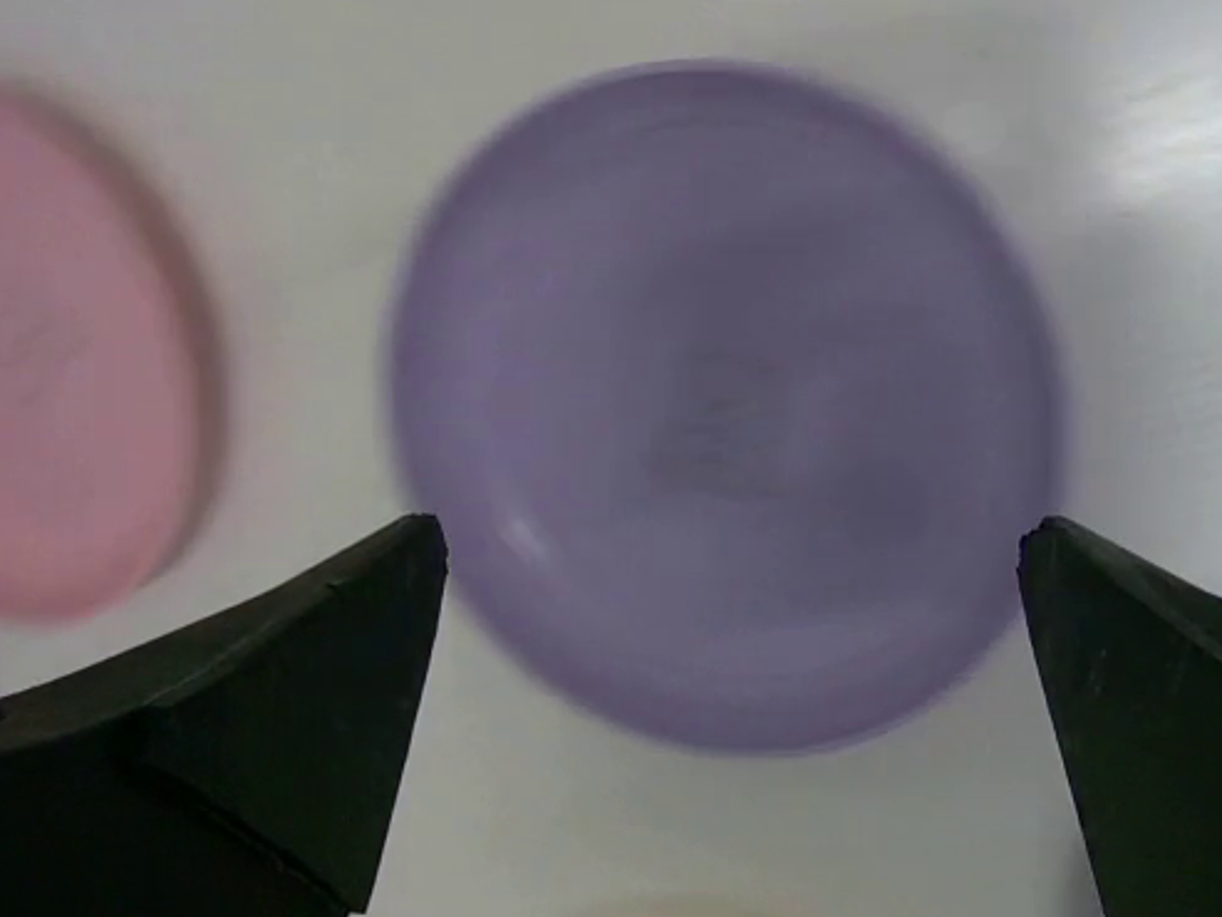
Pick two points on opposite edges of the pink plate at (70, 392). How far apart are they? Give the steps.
Real size ≈ 18.0 cm
Edge pixels: (70, 132), (70, 615)
Apparent size = 615 - 132 = 483 px
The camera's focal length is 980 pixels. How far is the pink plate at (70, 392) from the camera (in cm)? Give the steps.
Depth = focal length × real size / apparent size = 980 × 18.0 / 483 = 36.5 cm
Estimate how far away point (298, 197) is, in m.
0.310
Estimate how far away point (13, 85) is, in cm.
32.9
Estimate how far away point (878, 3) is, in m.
0.250
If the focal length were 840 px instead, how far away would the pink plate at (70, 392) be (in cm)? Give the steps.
Depth = focal length × real size / apparent size = 840 × 18.0 / 483 = 31.3 cm
